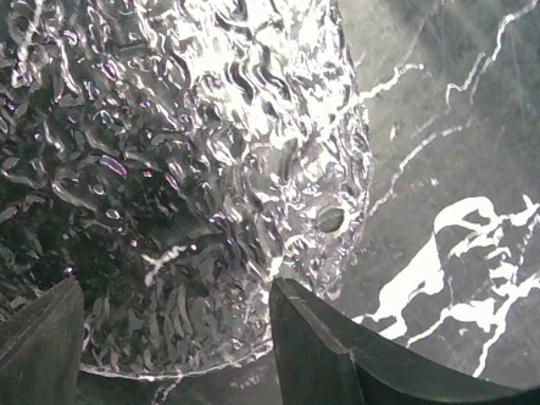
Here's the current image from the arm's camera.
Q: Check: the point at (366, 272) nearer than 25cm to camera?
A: Yes.
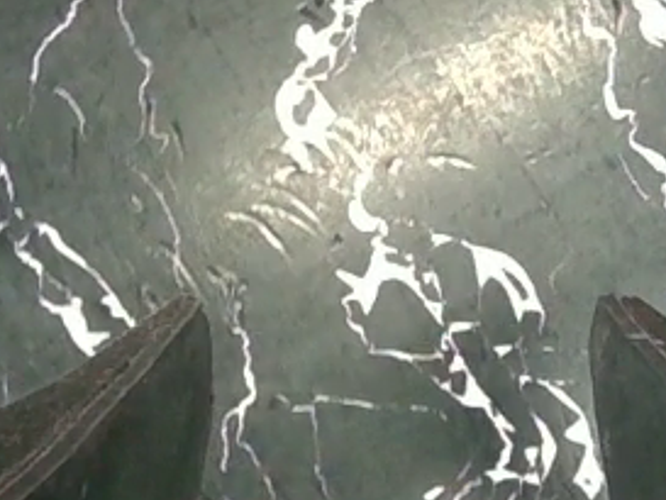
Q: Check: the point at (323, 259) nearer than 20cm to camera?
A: No.
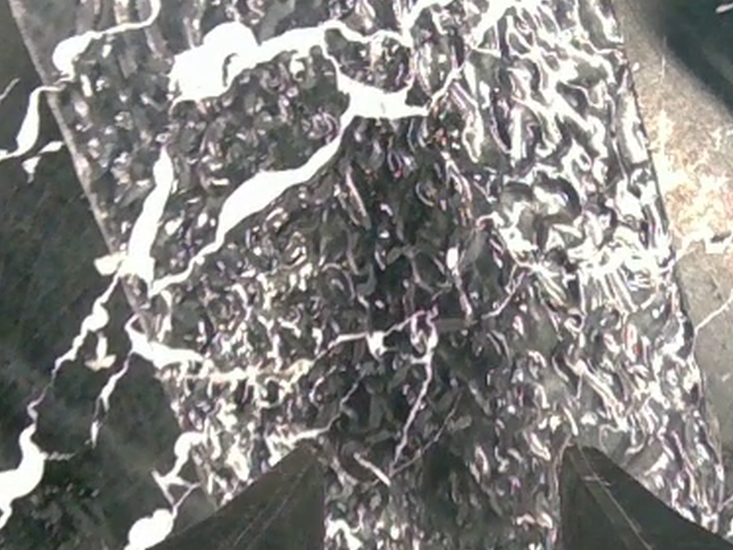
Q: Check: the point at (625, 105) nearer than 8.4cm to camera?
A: No.
